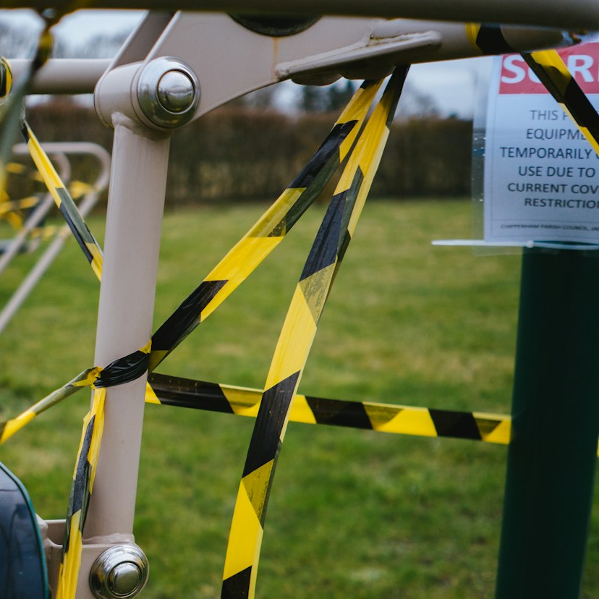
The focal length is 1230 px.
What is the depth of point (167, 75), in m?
0.980
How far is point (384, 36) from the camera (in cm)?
105.8
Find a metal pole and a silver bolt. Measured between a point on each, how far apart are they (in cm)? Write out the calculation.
Metal pole: pixel (127, 316), depth ≈ 105.7 cm
Silver bolt: pixel (167, 92), depth ≈ 98.2 cm
Difference in the image plane ≈ 17.6 cm
Depth difference = 105.7 − 98.2 = 7.5 cm
Distance = √(difference in the image plane² + depth difference²) = √(17.6² + 7.5²) = 19.1 cm
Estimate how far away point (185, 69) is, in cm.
98.9
